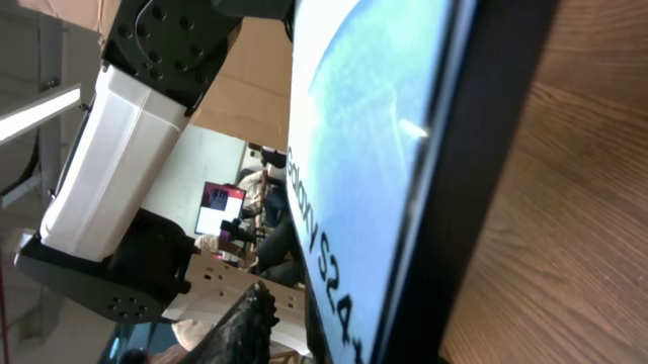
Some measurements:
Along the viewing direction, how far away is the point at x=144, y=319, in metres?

That's 0.319 m.

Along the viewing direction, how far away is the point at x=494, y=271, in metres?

That's 0.393 m.

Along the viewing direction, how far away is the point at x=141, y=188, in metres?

That's 0.256 m.

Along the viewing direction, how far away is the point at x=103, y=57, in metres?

That's 0.186 m.

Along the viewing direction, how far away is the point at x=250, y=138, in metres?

That's 0.825 m.

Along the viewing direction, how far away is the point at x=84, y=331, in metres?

That's 3.659 m.

